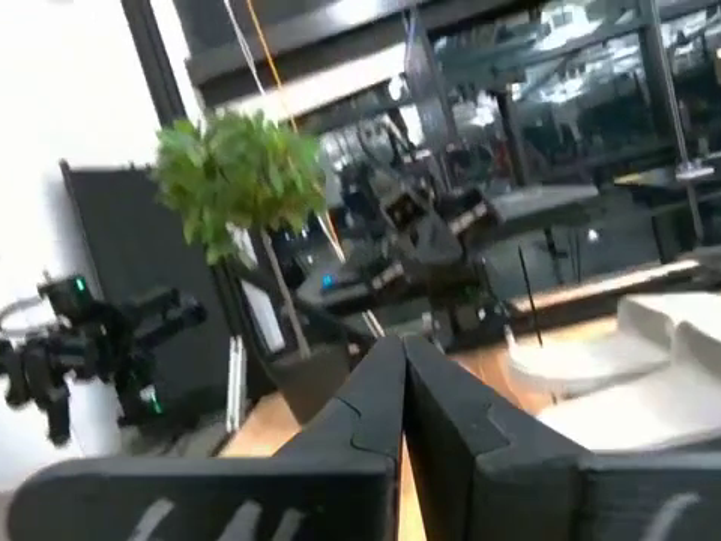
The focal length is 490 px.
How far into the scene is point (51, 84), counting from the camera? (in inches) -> 121.5 in.
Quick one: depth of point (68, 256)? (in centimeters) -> 308.5 cm.
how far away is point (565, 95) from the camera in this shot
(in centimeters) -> 378.1 cm.
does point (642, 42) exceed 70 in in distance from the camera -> Yes.
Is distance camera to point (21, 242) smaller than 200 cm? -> No.
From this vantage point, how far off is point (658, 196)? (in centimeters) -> 250.2 cm.
